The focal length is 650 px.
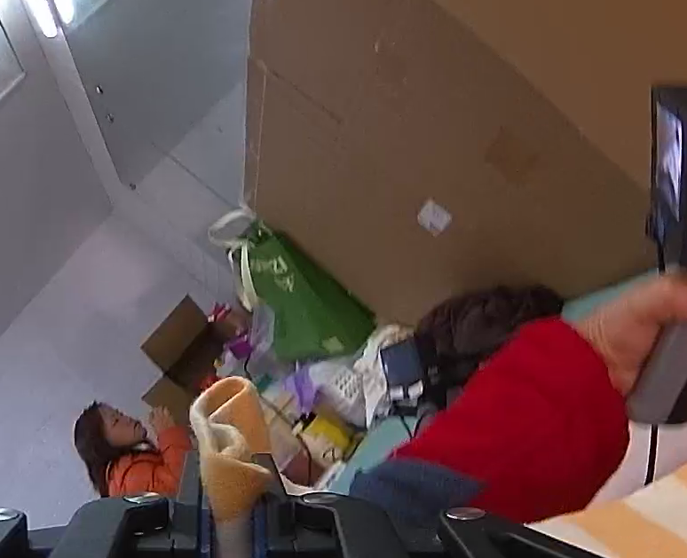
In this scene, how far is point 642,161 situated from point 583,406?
226 millimetres

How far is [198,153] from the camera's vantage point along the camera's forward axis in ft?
7.330

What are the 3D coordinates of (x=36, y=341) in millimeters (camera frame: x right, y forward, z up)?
(-1257, 2535, -255)

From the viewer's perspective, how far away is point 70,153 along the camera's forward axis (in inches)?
81.02

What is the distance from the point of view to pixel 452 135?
685 mm

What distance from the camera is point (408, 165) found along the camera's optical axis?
802mm

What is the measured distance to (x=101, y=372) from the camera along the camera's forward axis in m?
2.583

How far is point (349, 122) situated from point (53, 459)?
2.224 metres

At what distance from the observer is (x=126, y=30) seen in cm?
165.9

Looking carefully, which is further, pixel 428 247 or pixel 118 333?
pixel 118 333

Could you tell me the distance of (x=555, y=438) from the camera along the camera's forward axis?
1.111 ft

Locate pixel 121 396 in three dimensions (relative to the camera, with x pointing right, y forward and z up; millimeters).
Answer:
(-897, 2576, -478)

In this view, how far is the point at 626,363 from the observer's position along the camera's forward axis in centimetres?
33.3

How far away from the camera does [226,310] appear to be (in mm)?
2283

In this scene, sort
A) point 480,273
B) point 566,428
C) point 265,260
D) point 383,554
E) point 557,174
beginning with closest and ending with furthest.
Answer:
1. point 383,554
2. point 566,428
3. point 557,174
4. point 480,273
5. point 265,260

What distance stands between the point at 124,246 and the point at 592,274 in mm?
2332

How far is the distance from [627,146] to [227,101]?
6.870ft

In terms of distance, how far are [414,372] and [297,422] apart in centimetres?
87.3

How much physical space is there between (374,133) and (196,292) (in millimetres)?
2063

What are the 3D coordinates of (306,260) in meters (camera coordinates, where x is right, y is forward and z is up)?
(-0.078, 1.423, 0.040)

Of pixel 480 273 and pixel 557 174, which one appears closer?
pixel 557 174

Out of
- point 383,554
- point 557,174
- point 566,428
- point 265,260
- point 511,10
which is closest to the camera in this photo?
point 383,554

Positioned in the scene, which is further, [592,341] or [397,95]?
[397,95]
